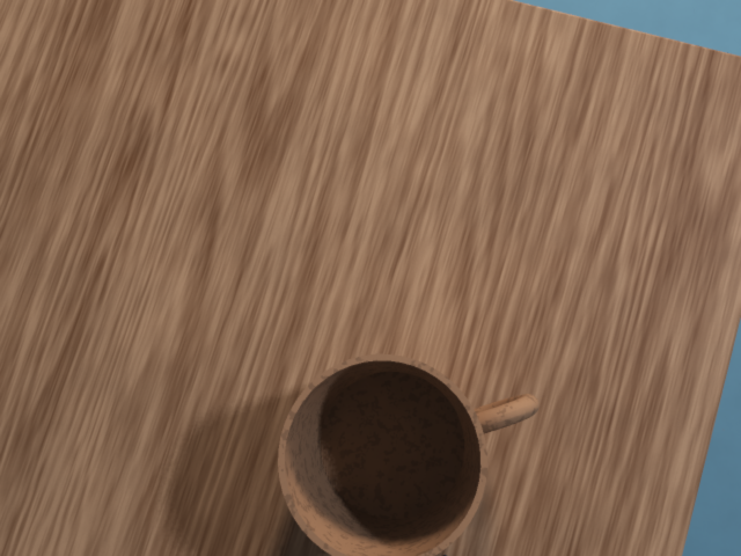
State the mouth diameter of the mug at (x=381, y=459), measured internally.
about 8.6 cm

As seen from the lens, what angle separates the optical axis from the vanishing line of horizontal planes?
about 80 deg

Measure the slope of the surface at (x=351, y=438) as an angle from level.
about 0 deg

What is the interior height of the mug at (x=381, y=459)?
about 9.5 cm

